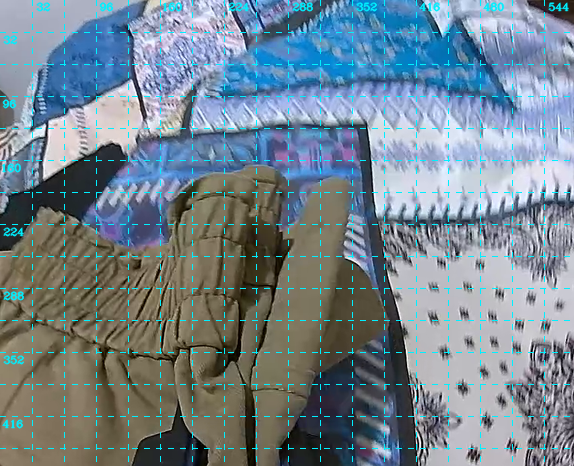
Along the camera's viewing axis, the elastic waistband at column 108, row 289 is 17.8 cm out.
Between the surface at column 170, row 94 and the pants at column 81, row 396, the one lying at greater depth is the surface at column 170, row 94.
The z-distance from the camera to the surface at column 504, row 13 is 31.8 cm.
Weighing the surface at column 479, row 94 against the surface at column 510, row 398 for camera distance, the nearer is the surface at column 510, row 398.
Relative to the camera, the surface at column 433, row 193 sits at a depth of 26.5 cm.
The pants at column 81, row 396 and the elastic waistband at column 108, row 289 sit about 5.5 cm from each other.
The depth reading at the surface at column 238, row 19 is 53.6 cm.
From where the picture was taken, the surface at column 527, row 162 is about 25.4 cm away.
